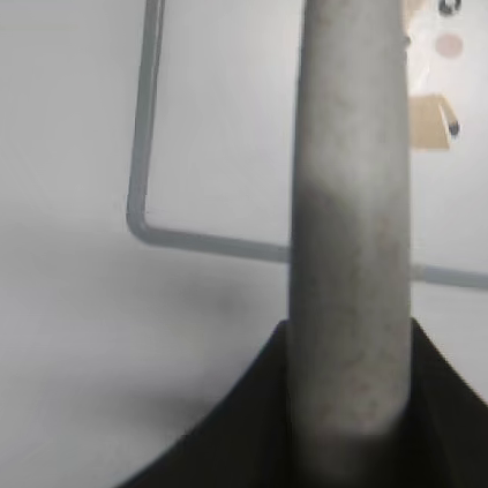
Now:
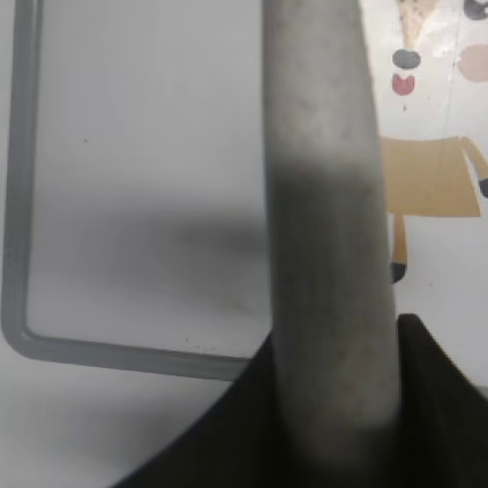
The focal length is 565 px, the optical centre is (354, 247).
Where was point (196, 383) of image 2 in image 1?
[254, 265]
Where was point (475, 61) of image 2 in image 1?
[446, 44]
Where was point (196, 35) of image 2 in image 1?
[264, 22]
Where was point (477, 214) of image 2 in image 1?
[447, 147]
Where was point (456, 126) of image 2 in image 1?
[433, 87]
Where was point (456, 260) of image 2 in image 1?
[433, 177]
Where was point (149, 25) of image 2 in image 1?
[233, 15]
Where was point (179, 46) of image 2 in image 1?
[252, 29]
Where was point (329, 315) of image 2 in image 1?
moved
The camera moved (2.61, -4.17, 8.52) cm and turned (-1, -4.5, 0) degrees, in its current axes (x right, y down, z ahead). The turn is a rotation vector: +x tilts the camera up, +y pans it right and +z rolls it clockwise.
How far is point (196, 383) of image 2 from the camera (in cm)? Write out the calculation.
Match in image 1: (254, 265)
Lens distortion: small
With the camera's turn undone = (254, 265) rotated by (1, 4.5, 0) degrees = (299, 255)
Shift in y = 255 − 383 = -128 px
Pixels from centre = 255 − 247 = 8 px
Depth = (focal length × move down − pixels from centre × move ahead) ÷ shift = (565 × (-4.17) − 8 × 8.52) ÷ (-128) = (-2356.05 − 68.16) ÷ (-128) = -2424.21 ÷ (-128) = 18.9 cm
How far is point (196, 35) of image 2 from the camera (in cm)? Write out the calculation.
Match in image 1: (264, 22)
Lens distortion: small
With the camera's turn undone = (264, 22) rotated by (1, 4.5, 0) degrees = (309, 13)
Shift in x = 309 − 196 = 113 px
Pixels from centre = 309 − 354 = -45 px
Depth = (focal length × move right − pixels from centre × move ahead) ÷ shift = (565 × 2.61 − (-45) × 8.52) ÷ 113 = (1474.65 − (-383.4)) ÷ 113 = 1858.05 ÷ 113 = 16.4 cm
